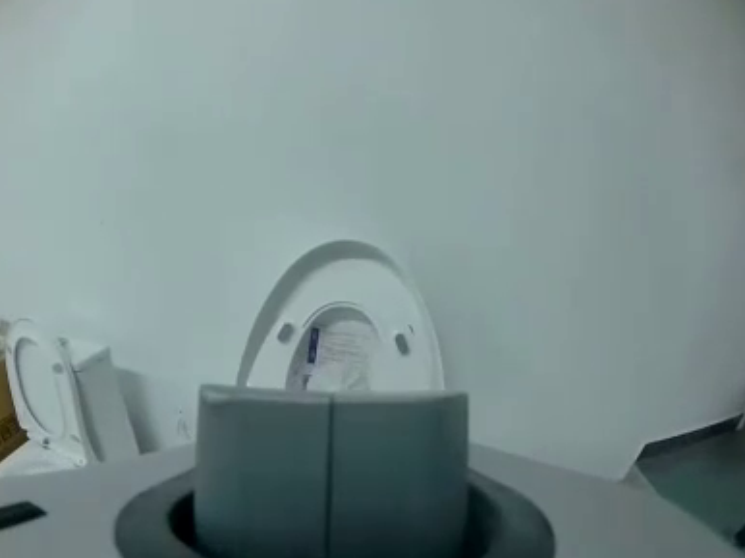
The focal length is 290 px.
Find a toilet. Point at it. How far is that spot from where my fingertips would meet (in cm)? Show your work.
Where the fingertips would meet: pixel (322, 424), depth ~ 10.7 cm
Toilet: pixel (344, 321), depth ~ 60.3 cm
Forward = object depth - fingertip depth = 60.3 - 10.7 = 49.6 cm
Right of the fingertips ~ 1.5 cm
Down from the fingertips ~ 1.9 cm
Total distance = sqrt(forward**2 + right**2 + down**2) = sqrt(49.6**2 + 1.5**2 + 1.9**2) = 49.7 cm
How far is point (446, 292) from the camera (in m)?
0.642
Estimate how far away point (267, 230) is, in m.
0.646
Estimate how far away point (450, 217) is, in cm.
60.4
